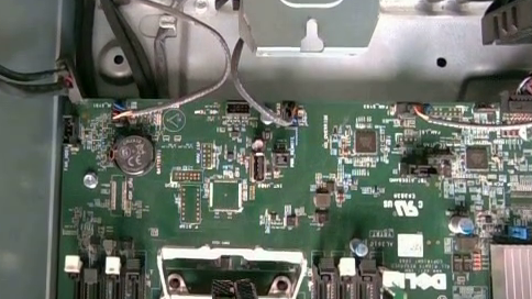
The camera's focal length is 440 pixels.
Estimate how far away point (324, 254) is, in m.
0.227
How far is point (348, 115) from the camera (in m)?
0.232
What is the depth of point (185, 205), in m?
0.231
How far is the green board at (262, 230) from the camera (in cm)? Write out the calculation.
Actual size ≈ 22.7 cm
Endpoints: (61, 222), (491, 241)
Apparent size = √((491 − 61)² + (241 − 222)²) = 430 px
Depth = focal length × actual size ÷ apparent size = 440 × 22.7 ÷ 430 = 23.2 cm
